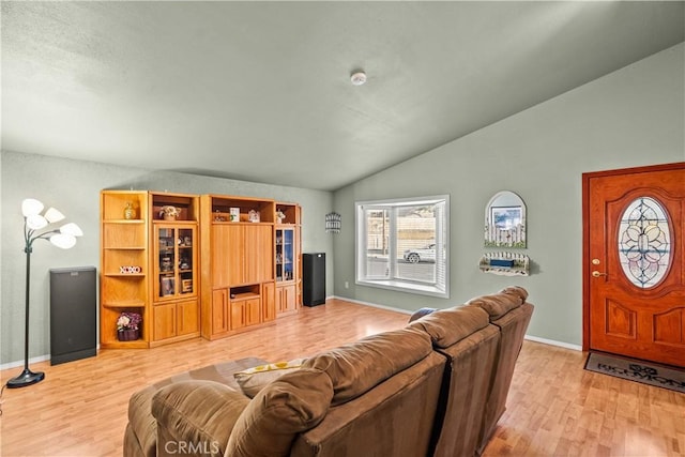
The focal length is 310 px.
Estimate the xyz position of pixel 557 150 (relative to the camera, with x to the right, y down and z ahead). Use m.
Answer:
(2.69, -0.98, 3.90)

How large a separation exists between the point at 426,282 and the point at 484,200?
66.9 inches

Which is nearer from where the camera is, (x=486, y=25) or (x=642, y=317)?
(x=486, y=25)

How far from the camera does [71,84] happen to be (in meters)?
2.39

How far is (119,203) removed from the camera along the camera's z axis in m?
3.99

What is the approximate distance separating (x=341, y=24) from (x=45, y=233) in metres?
3.69

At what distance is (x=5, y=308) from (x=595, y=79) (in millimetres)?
6989

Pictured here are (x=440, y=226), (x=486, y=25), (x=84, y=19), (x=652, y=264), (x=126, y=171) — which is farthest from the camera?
(x=440, y=226)

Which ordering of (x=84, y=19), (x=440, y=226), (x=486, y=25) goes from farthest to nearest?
(x=440, y=226) → (x=486, y=25) → (x=84, y=19)

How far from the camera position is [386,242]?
594cm

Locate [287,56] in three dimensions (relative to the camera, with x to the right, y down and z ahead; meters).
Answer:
(-0.44, -1.36, 2.46)

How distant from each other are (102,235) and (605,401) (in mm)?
5458

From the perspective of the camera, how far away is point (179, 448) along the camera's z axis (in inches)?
46.0

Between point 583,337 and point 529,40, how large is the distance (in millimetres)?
3376

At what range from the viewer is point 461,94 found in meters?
3.50

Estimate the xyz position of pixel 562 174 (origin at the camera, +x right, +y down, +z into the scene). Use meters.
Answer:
(2.73, -0.66, 3.87)

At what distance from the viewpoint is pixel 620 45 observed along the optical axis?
3072 millimetres

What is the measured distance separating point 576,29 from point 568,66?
2.21 feet

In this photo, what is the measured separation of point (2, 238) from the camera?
10.5 ft

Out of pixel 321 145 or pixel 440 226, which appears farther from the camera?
pixel 440 226

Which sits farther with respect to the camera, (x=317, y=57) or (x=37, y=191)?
(x=37, y=191)

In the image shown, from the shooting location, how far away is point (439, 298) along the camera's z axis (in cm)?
500

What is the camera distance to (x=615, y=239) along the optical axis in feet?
11.7
